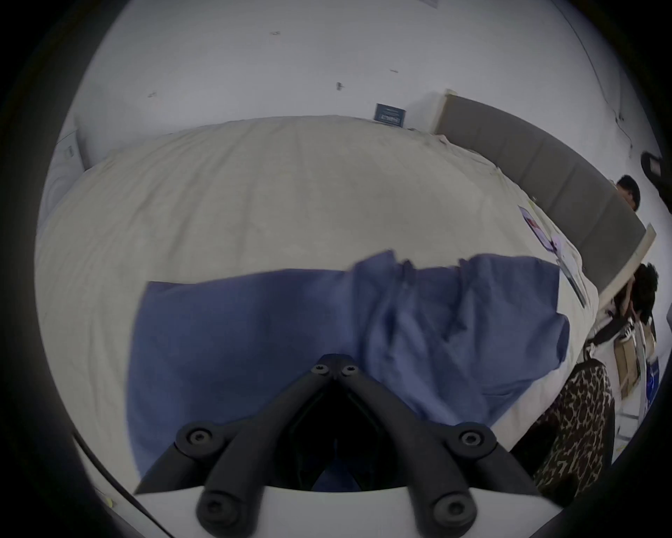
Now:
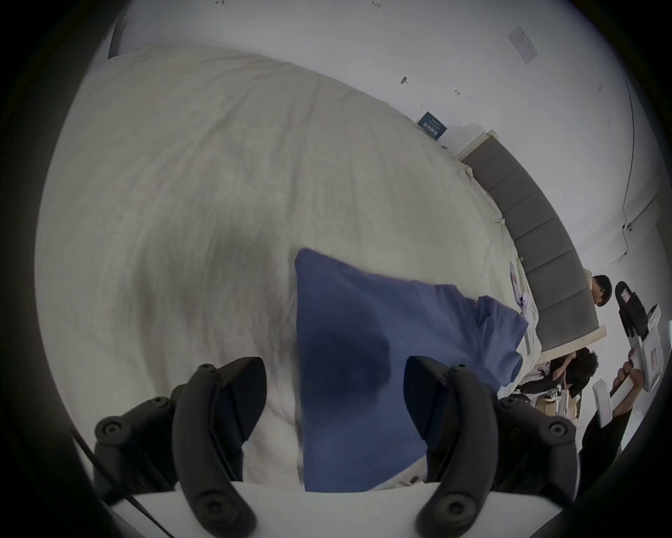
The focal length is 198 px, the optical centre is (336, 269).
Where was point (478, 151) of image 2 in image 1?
[445, 115]
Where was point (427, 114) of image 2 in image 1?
[378, 105]
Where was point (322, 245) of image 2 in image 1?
[195, 271]
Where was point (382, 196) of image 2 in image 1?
[287, 198]
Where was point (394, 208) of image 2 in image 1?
[303, 204]
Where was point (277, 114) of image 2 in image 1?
[190, 174]
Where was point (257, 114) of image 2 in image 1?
[173, 183]
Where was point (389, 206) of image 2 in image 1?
[294, 205]
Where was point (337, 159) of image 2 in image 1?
[237, 187]
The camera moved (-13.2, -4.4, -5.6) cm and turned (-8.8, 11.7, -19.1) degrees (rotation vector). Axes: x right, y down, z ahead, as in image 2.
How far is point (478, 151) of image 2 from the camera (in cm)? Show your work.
In image 1: (445, 115)
Lens distortion: too large to triangulate
Estimated depth ≈ 82.1 cm
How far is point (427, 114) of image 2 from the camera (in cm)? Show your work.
In image 1: (378, 105)
Lens distortion: too large to triangulate
Estimated depth ≈ 78.8 cm
